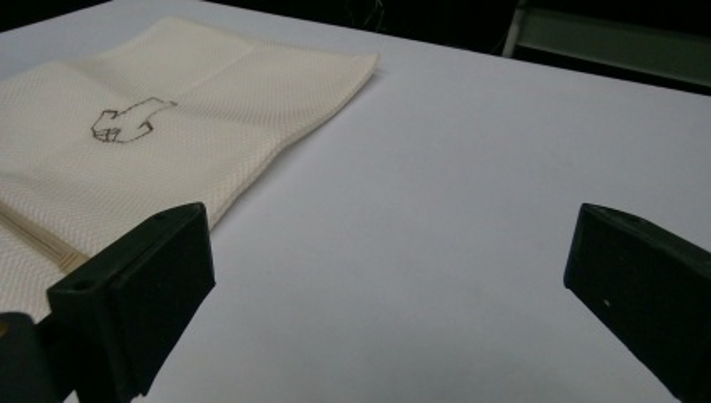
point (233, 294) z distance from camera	192 mm
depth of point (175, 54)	407 mm
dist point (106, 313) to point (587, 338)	200 mm
